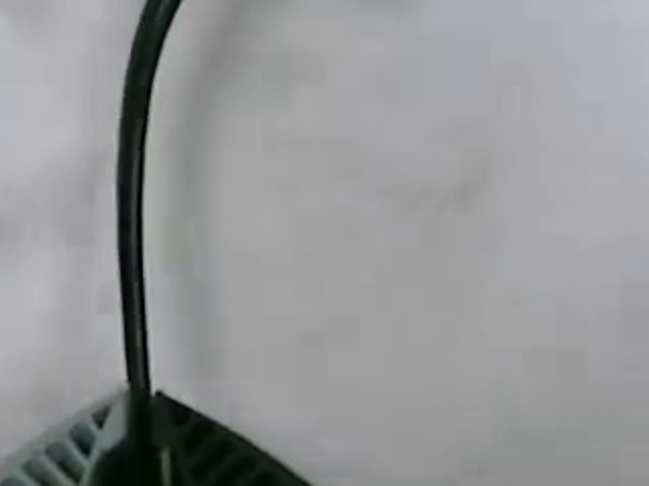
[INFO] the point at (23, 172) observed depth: 13 cm
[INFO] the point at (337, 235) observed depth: 14 cm
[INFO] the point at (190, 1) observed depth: 13 cm
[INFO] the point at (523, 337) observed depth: 15 cm
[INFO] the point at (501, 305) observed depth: 15 cm
